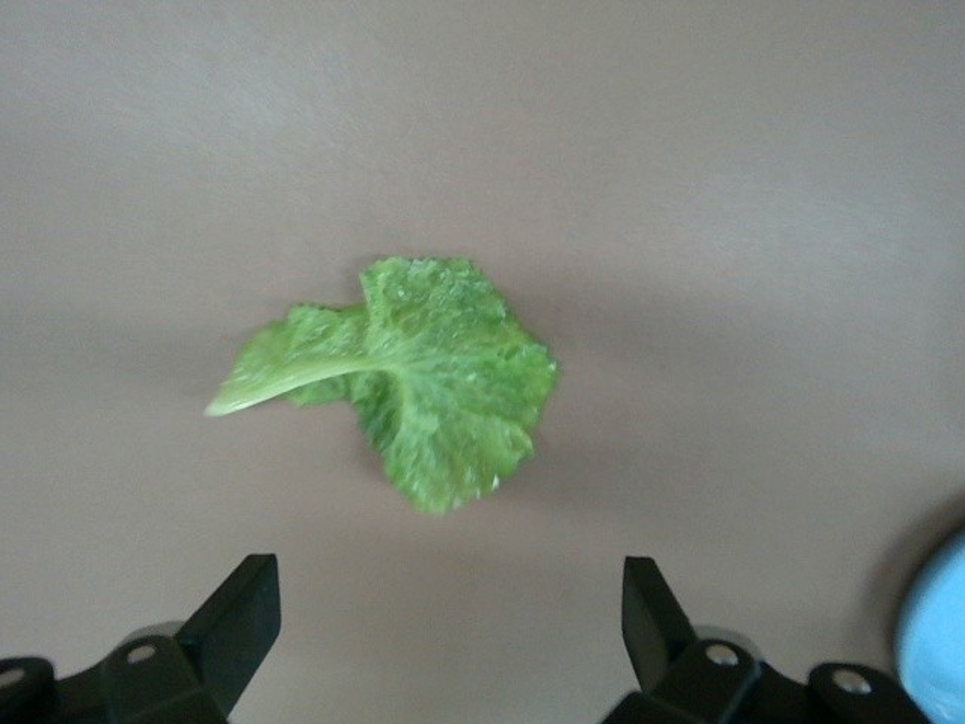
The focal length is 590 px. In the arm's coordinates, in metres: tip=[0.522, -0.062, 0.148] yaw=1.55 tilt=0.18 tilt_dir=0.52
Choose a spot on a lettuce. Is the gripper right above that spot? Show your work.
Lettuce: pixel (447, 383)
Going straight down, the gripper lands at: (440, 421)
Error right in the picture ≈ 0.004 m
Error up in the picture ≈ 0.019 m
Picture right, in the arm's axes = (cos(yaw), sin(yaw)) = (cos(1.55), sin(1.55)) = (0.021, 1.000)
Picture up, in the arm's axes = (-sin(yaw), cos(yaw)) = (-1.000, 0.021)
Move = error right × picture right + error up × picture up = 0.004 × (0.021, 1.000) + 0.019 × (-1.000, 0.021) = (-0.019, 0.004) m
Goal = tip + move = (0.522, -0.062) + (-0.019, 0.004) = (0.503, -0.058) m
Distance to move = √((-0.019)² + 0.004²) = 0.019 m
Lined up (within 0.02 m)? 0.019 < 0.02, so yes
